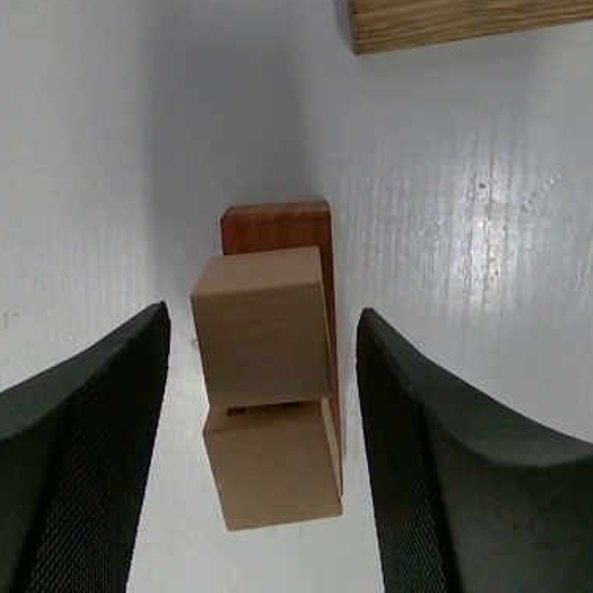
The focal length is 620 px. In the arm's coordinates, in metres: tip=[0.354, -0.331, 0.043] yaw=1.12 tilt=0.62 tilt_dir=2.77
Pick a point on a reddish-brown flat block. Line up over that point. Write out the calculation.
Reddish-brown flat block: at (279, 225)
Where the gripper would land: (259, 317)
Gap right in the picture ≈ 0.003 m
Gap up in the picture ≈ 0.018 m
Picture right, in the arm's axes = (cos(yaw), sin(yaw)) = (cos(1.12), sin(1.12)) = (0.436, 0.900)
Picture up, in the arm's axes = (-sin(yaw), cos(yaw)) = (-0.900, 0.436)
Move = gap right × picture right + gap up × picture up = 0.003 × (0.436, 0.900) + 0.018 × (-0.900, 0.436) = (-0.015, 0.011) m
Target = tip + move = (0.354, -0.331) + (-0.015, 0.011) = (0.339, -0.320) m
Distance to move = √((-0.015)² + 0.011²) = 0.019 m
Lined up to begin with (within 0.02 m)? 0.019 < 0.02, so yes
